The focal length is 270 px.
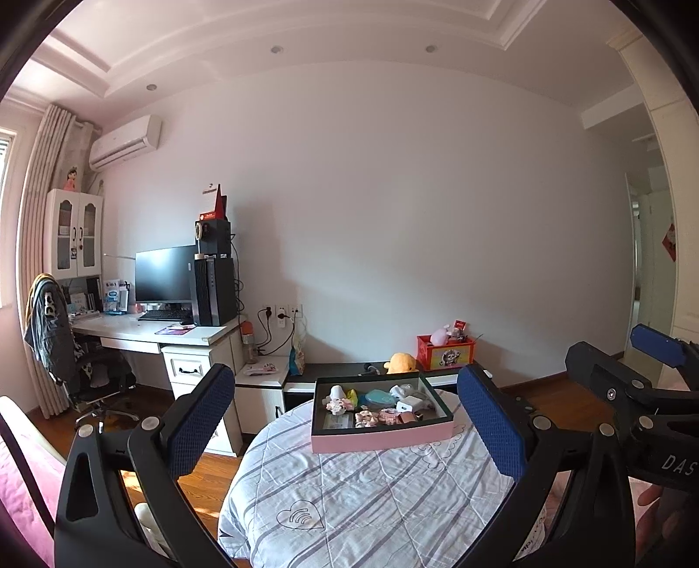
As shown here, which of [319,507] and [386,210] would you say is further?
[386,210]

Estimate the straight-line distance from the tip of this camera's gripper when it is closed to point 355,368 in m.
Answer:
1.463

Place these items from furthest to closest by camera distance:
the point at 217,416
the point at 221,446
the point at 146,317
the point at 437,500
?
1. the point at 146,317
2. the point at 221,446
3. the point at 437,500
4. the point at 217,416

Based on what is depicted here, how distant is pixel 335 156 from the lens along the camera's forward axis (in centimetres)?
154.7

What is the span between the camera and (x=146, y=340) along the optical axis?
3.524 ft

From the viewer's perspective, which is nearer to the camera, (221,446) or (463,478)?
(463,478)

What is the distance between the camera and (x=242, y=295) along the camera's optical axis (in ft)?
5.260

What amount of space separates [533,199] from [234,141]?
219.5 cm

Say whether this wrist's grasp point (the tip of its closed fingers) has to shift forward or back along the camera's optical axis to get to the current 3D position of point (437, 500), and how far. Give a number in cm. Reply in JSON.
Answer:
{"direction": "forward", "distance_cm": 16.0}

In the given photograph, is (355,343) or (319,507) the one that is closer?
(319,507)

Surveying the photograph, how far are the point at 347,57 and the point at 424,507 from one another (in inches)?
90.07

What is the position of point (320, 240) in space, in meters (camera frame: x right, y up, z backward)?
(-0.142, 0.279, -1.586)

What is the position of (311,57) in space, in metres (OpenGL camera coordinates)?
(-0.229, 1.649, -1.385)

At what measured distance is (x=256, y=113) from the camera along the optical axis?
1507mm

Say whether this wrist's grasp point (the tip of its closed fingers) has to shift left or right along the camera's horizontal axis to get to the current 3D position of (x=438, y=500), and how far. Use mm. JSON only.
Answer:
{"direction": "right", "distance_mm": 142}

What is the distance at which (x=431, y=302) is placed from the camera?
63.89 inches

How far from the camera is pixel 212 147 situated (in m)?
1.524

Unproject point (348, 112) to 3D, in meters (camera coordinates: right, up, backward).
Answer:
(0.031, 1.167, -1.520)

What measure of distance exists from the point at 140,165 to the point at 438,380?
2.599 metres

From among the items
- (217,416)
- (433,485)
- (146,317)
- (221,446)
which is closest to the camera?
(217,416)

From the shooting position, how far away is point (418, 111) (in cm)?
152.1

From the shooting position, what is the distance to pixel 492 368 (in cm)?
167.0

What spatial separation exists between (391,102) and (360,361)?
176.1cm

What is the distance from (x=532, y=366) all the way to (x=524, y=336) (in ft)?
0.984

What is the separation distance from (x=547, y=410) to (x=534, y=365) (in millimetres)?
422

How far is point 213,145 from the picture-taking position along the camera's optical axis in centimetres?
152.2

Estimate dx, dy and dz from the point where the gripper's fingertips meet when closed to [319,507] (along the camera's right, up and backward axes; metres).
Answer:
(-0.036, -0.285, -0.164)
